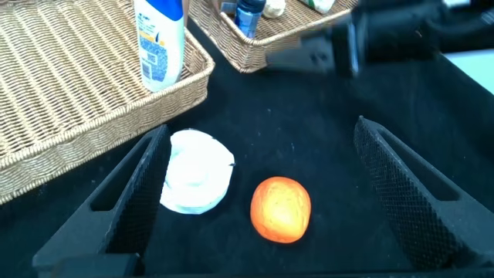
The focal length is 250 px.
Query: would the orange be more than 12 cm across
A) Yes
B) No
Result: B
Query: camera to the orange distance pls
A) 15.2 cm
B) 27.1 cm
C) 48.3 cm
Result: B
